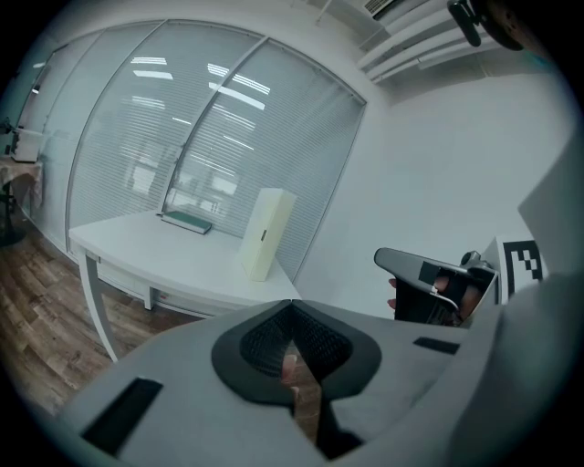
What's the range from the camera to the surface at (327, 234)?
1076 millimetres.
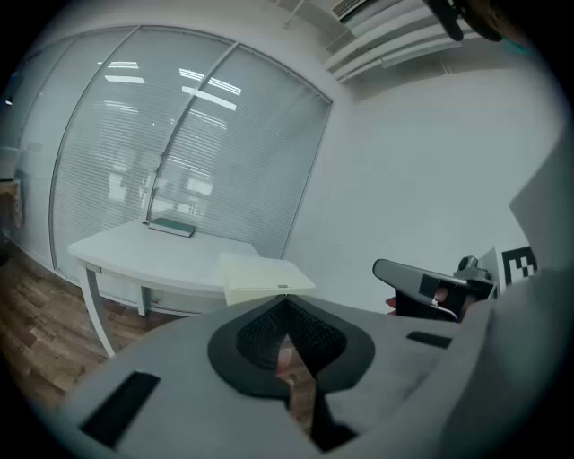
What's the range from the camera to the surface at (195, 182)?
772 millimetres.
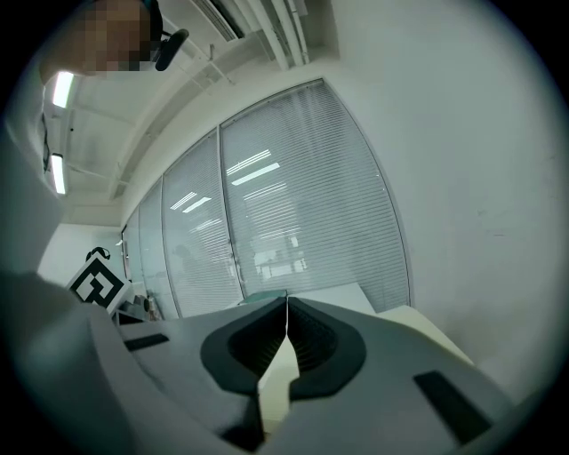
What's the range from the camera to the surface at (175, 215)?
1268 millimetres.
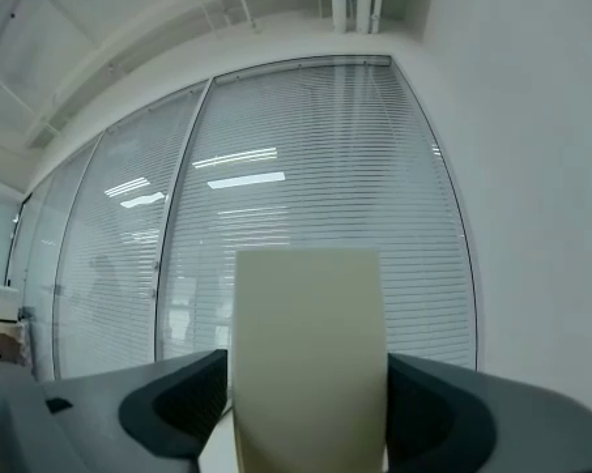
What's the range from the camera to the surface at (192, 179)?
792 millimetres.
